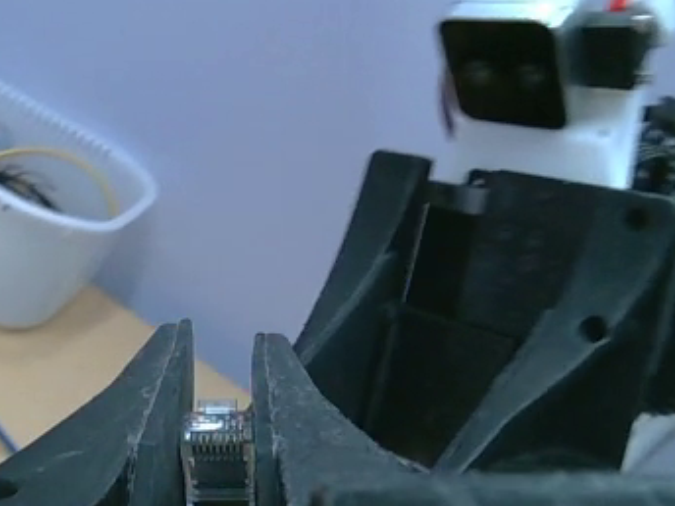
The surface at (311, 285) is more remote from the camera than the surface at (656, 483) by 85.3cm.
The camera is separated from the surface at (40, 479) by 7.4cm.
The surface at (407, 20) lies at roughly 80.8cm from the camera.
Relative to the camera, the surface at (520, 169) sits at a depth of 26.1cm.
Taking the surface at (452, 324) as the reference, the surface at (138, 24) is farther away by 61.7cm.
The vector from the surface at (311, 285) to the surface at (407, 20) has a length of 30.7cm.
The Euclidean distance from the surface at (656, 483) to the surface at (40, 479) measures 5.9cm.
